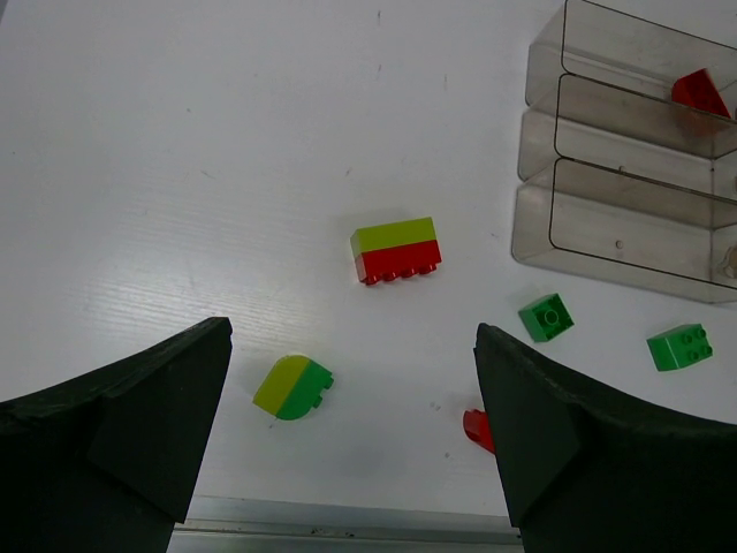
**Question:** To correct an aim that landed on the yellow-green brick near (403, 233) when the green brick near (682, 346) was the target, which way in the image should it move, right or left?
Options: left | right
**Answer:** right

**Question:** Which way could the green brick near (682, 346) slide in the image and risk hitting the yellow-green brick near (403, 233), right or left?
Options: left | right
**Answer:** left

